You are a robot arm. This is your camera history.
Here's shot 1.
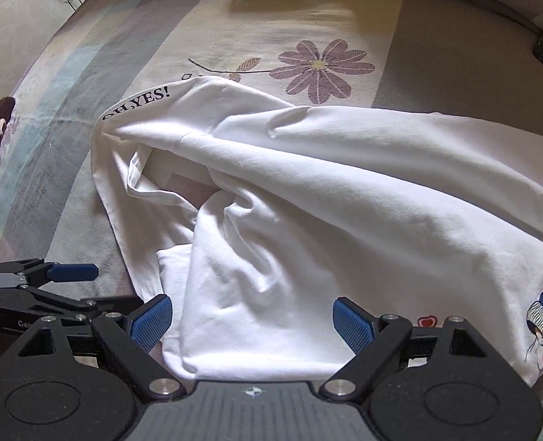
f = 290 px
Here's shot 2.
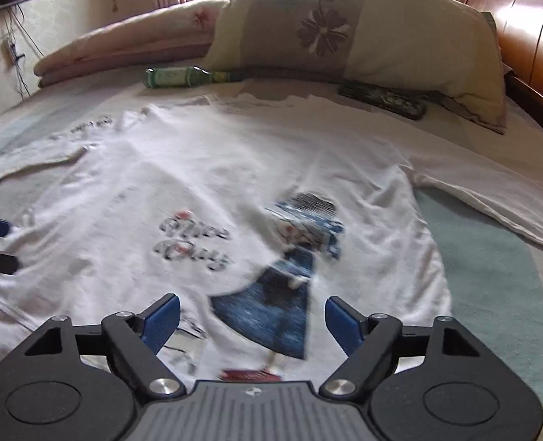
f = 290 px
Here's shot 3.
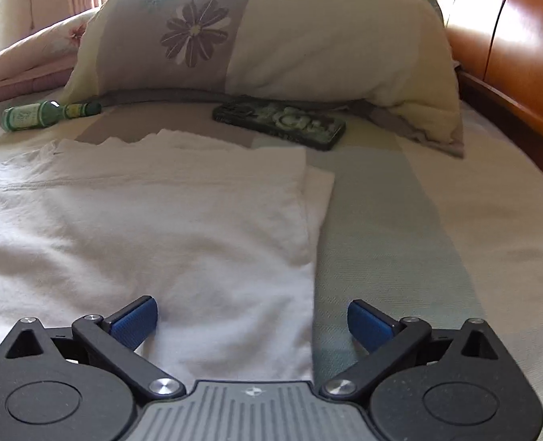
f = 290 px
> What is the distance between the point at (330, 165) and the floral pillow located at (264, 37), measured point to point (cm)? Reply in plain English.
Roughly 20.8 centimeters in a straight line.
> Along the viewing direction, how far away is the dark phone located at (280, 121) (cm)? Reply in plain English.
Depth: 34.2 centimeters.
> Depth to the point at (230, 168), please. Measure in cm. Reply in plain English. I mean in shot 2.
32.2 centimeters from the camera.
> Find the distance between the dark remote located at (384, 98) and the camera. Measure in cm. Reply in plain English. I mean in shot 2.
I'd estimate 48.3 centimeters.
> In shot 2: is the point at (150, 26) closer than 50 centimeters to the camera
no
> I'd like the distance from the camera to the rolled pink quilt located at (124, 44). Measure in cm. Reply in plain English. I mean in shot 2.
About 86.0 centimeters.
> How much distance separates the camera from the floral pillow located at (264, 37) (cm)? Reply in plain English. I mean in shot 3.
Close to 34.1 centimeters.
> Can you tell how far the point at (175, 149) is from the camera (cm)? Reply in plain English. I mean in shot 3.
Somewhere near 28.2 centimeters.
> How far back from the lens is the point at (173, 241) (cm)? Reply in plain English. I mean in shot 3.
Close to 18.6 centimeters.
